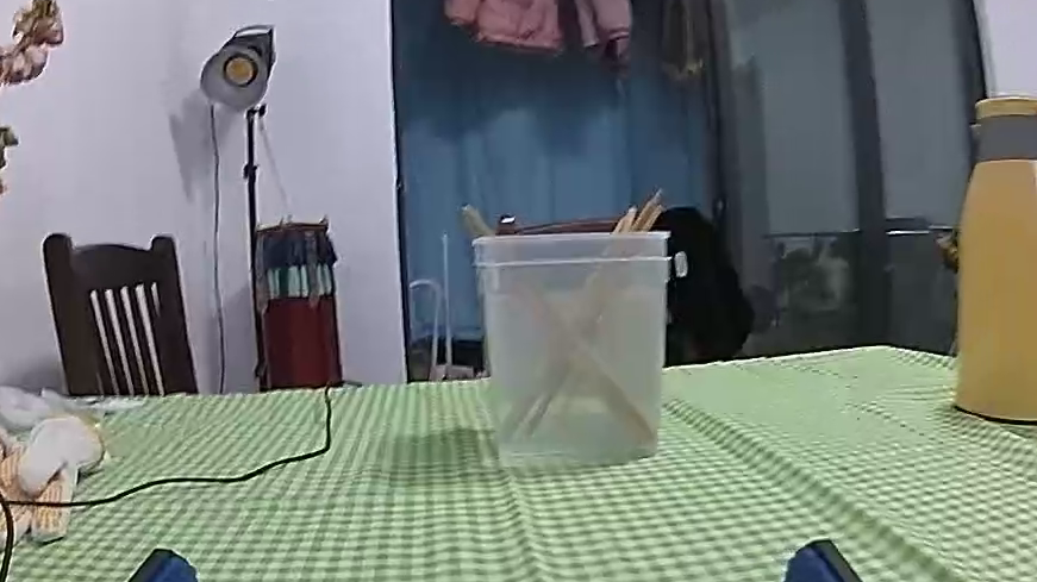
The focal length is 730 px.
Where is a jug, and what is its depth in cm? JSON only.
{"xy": [1020, 242], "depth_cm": 54.0}
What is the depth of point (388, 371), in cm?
224.2
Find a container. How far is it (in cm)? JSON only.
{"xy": [570, 306], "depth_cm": 54.3}
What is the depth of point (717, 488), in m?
0.48
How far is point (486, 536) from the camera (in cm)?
42.3
